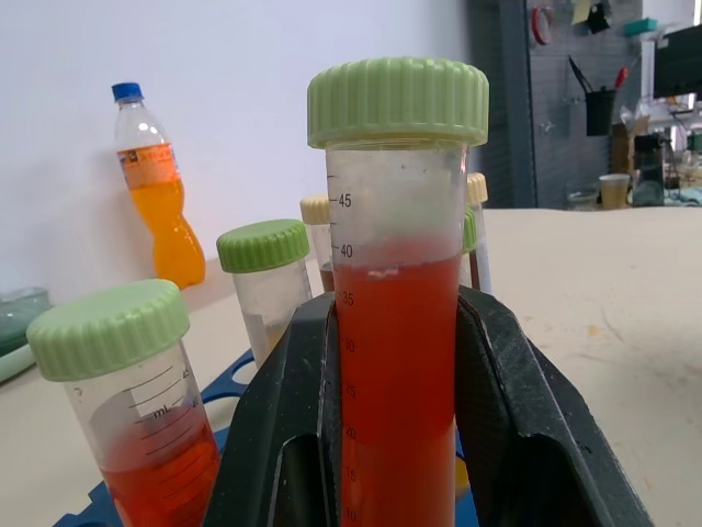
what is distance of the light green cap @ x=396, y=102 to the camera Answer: ~65 mm
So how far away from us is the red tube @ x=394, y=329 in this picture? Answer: ~76 mm
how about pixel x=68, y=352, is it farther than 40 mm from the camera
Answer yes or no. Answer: yes
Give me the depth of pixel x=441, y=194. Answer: ~75 mm
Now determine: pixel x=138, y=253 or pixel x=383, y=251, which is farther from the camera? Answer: pixel x=138, y=253
